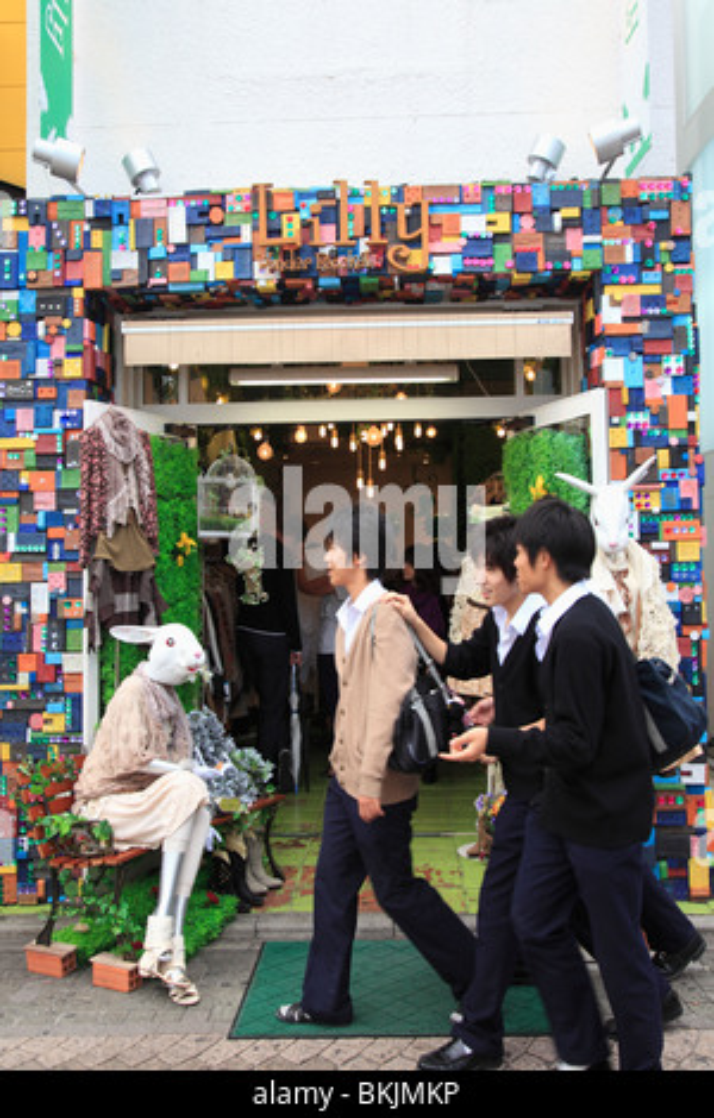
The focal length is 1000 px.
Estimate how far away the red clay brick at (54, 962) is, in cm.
459.4
